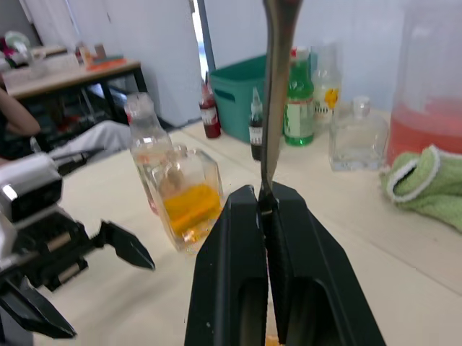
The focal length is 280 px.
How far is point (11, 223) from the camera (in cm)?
22.2
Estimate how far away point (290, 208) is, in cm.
7.3
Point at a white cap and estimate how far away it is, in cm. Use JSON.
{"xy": [362, 102], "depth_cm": 45.8}
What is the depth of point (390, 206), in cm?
41.9
